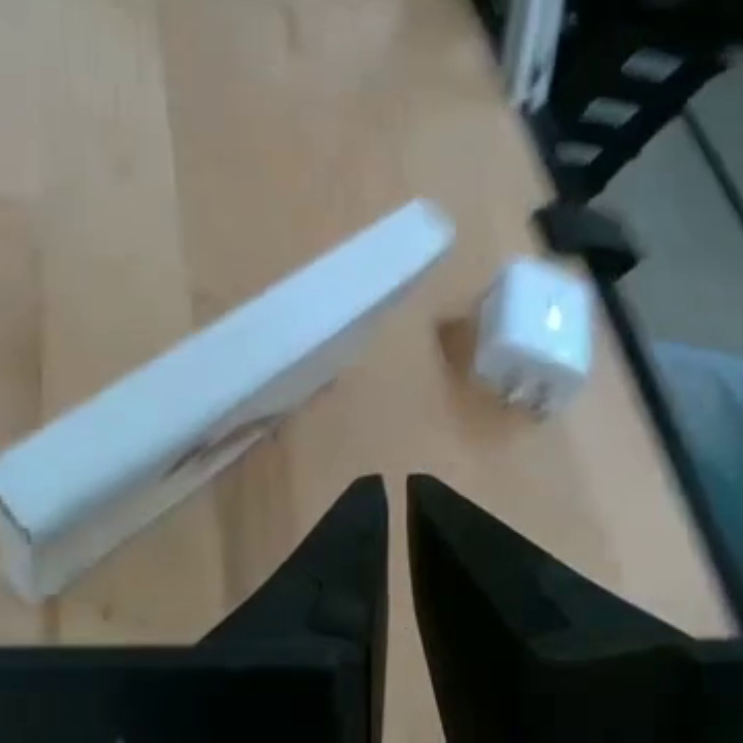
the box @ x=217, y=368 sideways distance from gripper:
3.2 centimeters to the left
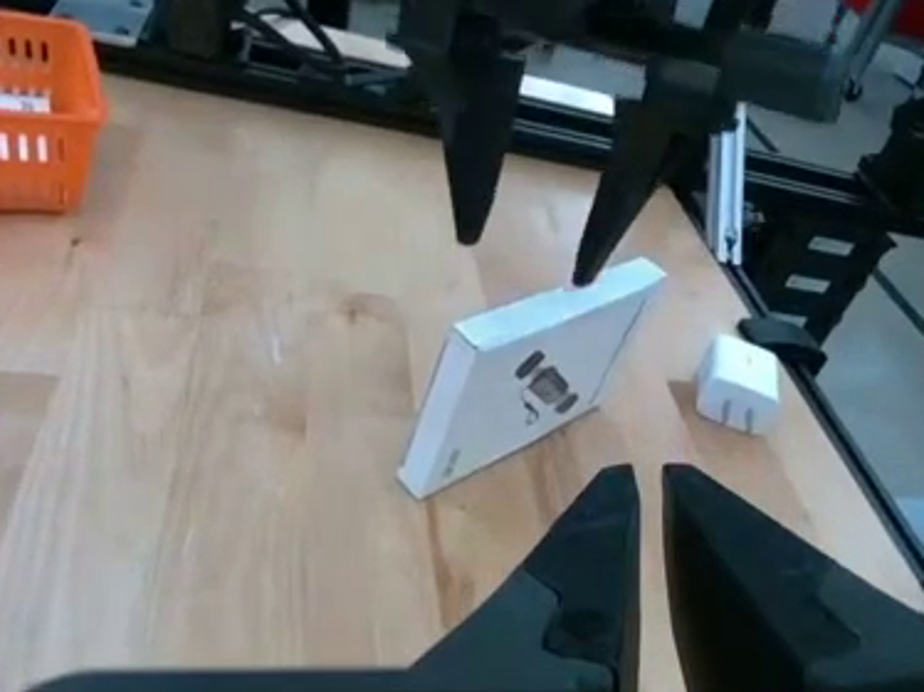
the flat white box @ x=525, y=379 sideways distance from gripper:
2.9 centimeters to the left
